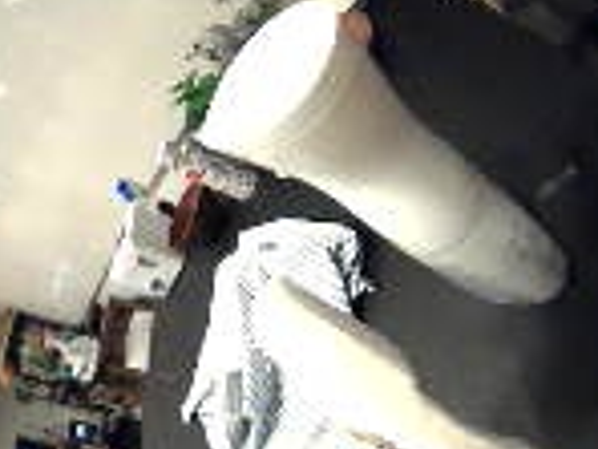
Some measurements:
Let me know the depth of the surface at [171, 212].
80.6 cm
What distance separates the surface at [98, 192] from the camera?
100.4 cm
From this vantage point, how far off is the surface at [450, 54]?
34.8 cm
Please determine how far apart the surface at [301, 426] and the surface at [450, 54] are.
49.5 cm
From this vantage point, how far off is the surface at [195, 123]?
57.9 cm
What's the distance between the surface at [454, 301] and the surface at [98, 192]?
117.7 cm
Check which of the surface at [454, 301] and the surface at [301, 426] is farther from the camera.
the surface at [301, 426]
